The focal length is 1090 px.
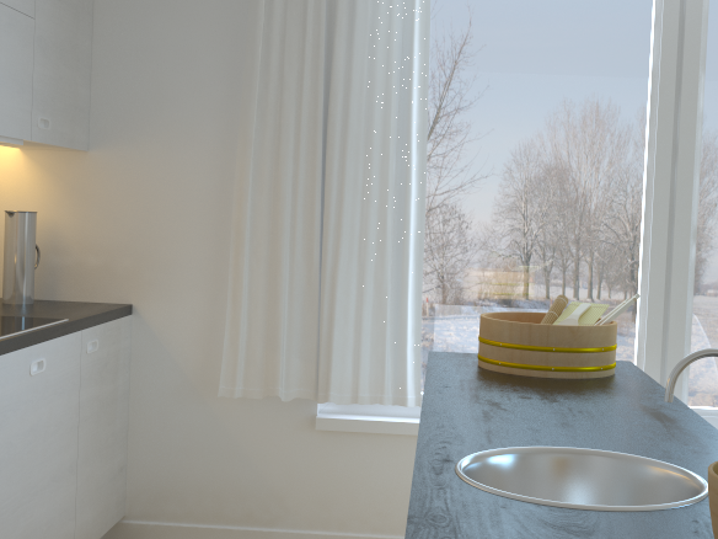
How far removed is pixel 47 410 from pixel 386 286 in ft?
4.43

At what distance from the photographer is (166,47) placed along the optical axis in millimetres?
4319

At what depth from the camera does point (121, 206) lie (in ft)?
14.3

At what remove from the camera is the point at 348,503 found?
4.35 metres

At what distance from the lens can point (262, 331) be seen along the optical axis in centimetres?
426

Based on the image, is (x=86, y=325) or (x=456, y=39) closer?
(x=86, y=325)

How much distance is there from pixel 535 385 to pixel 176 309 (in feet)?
6.78

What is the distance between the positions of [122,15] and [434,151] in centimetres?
135

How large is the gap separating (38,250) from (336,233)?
3.87 feet

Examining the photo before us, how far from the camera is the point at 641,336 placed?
14.1 feet

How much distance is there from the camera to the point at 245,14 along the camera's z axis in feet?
14.1

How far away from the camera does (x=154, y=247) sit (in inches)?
172

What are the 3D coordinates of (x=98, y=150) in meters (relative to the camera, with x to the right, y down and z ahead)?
(-1.03, -0.47, 4.36)

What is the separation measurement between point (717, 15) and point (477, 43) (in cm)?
95

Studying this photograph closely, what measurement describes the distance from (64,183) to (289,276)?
99cm

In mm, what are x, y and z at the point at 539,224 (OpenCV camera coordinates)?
(721, -180, 4328)

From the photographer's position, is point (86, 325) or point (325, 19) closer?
point (86, 325)

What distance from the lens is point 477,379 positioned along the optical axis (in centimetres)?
273

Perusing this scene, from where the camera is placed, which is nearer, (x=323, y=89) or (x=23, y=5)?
(x=23, y=5)

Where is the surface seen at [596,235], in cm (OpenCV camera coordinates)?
(95, -14, 431)

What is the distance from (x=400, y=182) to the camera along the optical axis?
4.23 meters
